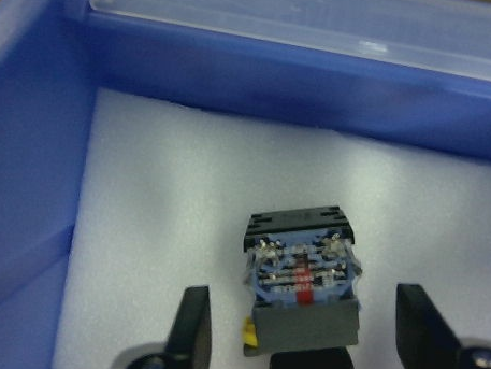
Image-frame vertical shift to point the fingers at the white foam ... up
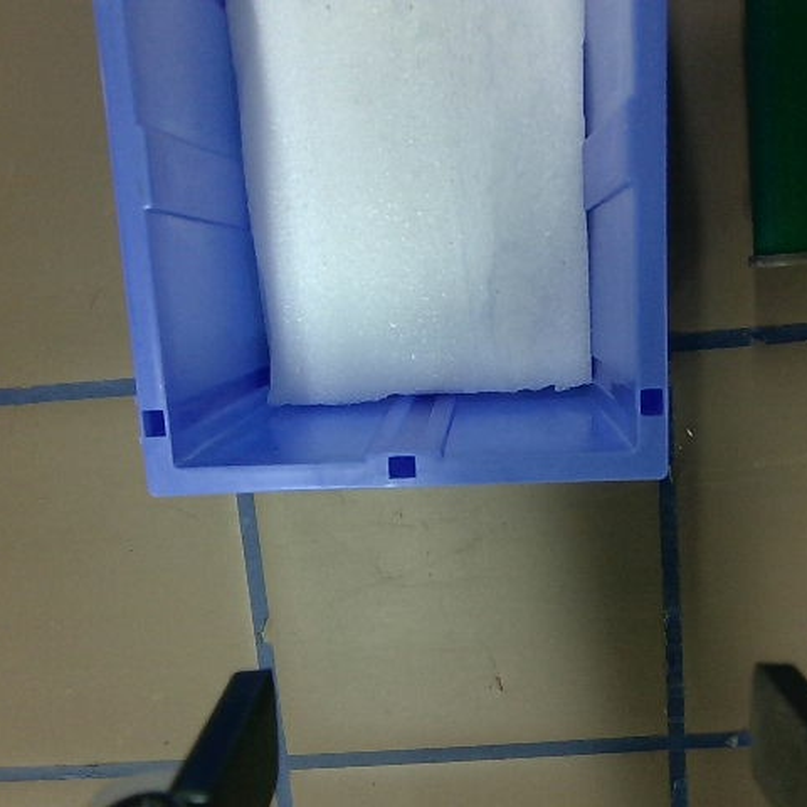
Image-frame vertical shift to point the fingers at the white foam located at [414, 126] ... up
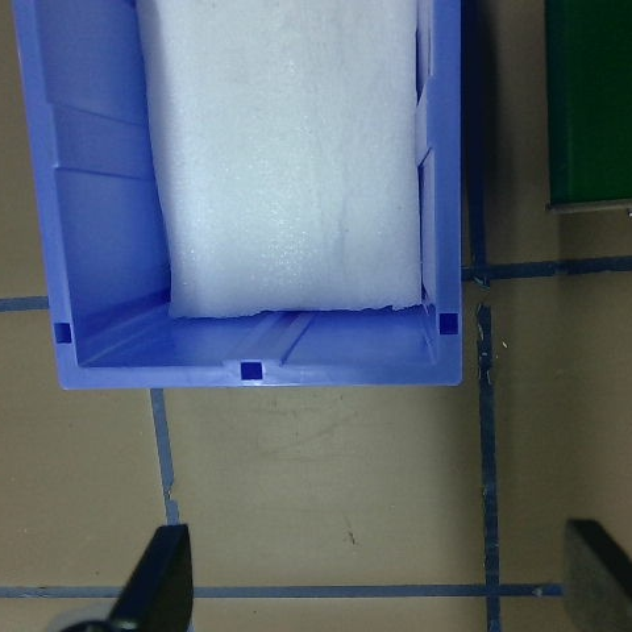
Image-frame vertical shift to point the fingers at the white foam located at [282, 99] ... up
